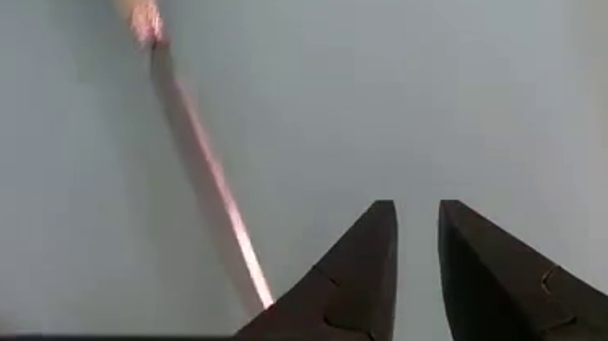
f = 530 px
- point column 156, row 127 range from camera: 14 cm
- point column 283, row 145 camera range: 14 cm
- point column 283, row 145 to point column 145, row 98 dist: 4 cm
